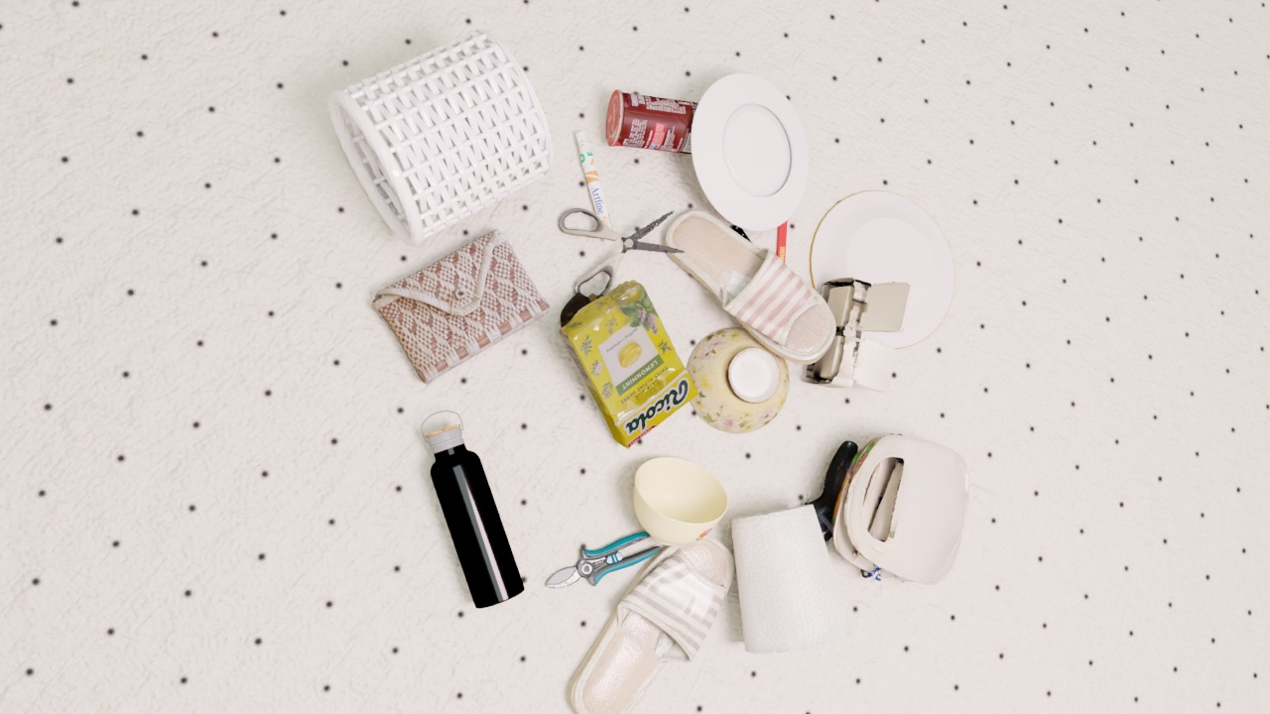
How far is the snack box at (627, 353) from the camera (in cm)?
111.6
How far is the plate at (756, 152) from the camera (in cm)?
120.4
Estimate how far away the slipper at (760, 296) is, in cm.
116.9
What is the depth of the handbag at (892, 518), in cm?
118.9
